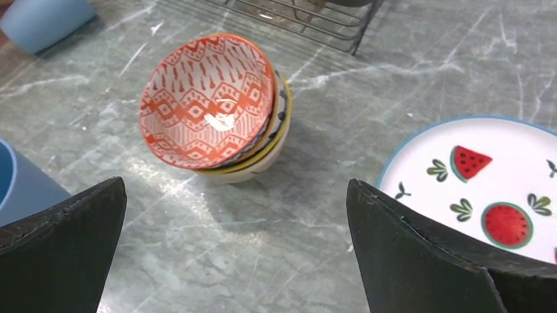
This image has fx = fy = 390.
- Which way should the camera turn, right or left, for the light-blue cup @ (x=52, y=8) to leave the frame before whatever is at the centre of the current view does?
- right
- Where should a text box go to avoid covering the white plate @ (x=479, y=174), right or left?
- left
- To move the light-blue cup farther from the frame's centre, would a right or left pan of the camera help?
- right
